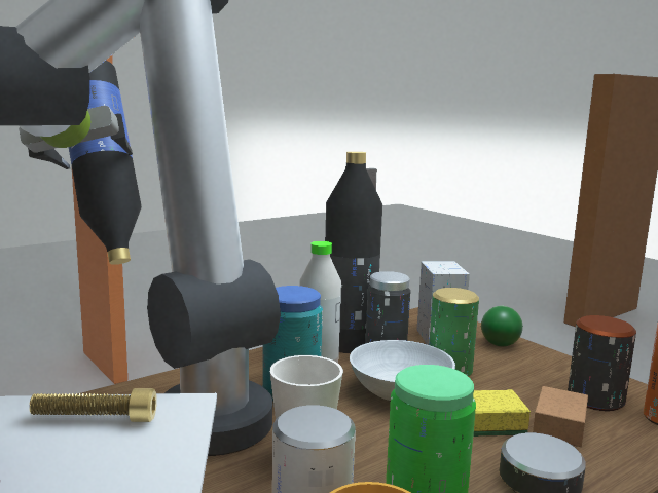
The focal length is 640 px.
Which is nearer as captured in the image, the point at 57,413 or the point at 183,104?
the point at 57,413

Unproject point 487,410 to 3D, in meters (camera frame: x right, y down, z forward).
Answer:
(0.190, 0.197, 0.764)

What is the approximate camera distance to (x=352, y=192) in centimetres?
95.3

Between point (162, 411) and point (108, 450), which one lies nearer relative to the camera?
point (108, 450)

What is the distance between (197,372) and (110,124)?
346mm

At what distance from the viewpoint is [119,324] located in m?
2.556

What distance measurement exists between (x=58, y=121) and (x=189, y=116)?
6.22 inches

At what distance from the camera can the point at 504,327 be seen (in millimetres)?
1013

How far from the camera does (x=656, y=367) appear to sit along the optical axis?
798 millimetres

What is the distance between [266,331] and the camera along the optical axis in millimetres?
733

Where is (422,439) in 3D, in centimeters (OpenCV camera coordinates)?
(8.5, 17.5, 57.9)

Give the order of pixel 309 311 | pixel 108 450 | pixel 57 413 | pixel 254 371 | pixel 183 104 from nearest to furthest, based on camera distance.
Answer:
pixel 108 450 < pixel 57 413 < pixel 183 104 < pixel 309 311 < pixel 254 371

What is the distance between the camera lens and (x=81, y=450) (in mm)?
552

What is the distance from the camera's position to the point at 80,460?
53.7 cm

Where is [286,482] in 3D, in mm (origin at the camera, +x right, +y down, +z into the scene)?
(-37, 204, 552)

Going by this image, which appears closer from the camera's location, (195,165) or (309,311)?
(195,165)

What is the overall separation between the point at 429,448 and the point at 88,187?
60.7 centimetres

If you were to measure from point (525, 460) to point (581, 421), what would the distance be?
12.9cm

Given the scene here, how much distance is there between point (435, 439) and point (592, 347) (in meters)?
0.354

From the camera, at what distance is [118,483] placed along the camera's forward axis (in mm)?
508

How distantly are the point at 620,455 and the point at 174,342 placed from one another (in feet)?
1.726

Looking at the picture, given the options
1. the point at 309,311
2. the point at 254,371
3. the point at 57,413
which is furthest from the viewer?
the point at 254,371

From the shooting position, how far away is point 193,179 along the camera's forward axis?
690 mm
